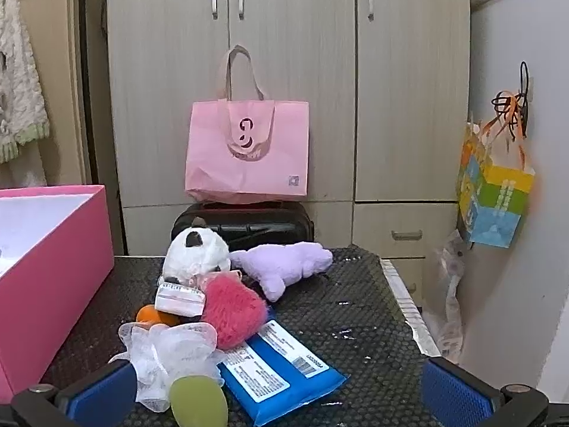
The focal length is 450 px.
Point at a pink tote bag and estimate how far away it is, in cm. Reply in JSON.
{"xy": [246, 146], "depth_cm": 111.6}
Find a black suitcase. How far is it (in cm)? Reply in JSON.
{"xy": [246, 227], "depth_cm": 109.9}
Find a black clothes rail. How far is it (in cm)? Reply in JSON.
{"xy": [87, 101], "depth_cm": 125.7}
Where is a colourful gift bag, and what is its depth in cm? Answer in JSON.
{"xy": [497, 176], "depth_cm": 83.9}
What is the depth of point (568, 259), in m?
0.712
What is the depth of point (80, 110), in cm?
128.8
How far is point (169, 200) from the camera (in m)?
1.287
